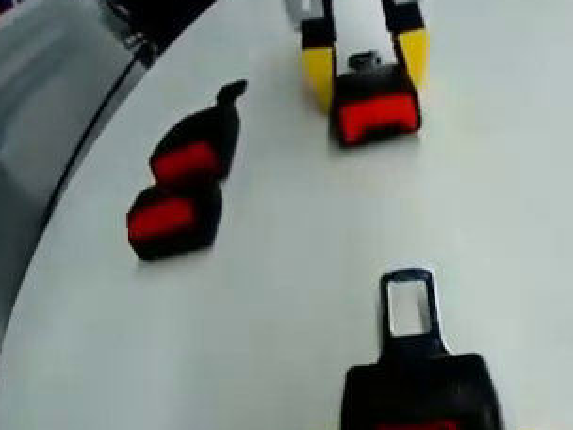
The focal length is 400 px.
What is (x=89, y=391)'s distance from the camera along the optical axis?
0.576ft

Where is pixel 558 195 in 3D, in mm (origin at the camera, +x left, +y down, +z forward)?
(-132, -14, 164)

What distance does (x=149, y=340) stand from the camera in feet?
0.603

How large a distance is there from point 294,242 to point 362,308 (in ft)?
0.172

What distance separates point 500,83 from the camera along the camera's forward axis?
25.1cm

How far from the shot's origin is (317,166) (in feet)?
0.764

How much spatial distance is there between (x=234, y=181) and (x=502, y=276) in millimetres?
165

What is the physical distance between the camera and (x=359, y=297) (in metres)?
0.161

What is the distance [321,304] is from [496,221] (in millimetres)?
89

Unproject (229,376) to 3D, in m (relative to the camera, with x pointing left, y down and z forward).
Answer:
(0.027, 0.065, 0.156)

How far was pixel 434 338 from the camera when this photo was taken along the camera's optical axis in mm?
126

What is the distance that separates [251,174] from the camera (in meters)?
0.248

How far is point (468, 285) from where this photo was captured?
147 mm

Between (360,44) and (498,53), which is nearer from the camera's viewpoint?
(498,53)

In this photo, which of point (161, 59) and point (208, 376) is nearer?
point (208, 376)

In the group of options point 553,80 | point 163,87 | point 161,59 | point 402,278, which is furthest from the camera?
point 161,59

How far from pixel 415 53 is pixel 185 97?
0.240 m

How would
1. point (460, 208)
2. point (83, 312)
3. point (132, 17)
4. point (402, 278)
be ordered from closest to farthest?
point (402, 278) < point (460, 208) < point (83, 312) < point (132, 17)

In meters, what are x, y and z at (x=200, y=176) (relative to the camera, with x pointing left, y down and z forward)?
(0.051, -0.023, 0.231)

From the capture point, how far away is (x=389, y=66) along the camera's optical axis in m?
0.245

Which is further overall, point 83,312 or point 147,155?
point 147,155

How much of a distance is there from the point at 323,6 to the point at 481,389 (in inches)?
9.59

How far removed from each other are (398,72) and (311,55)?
0.058 metres
